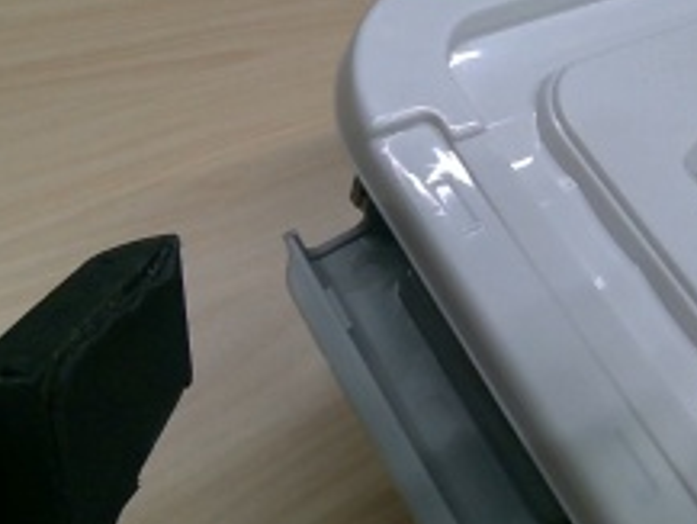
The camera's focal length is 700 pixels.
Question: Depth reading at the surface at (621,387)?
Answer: Roughly 0.115 m.

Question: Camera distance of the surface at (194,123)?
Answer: Roughly 0.295 m.

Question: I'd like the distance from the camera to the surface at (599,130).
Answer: Roughly 0.146 m.

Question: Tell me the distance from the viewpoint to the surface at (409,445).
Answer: Roughly 0.131 m.

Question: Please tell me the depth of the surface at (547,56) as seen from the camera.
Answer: Roughly 0.159 m.

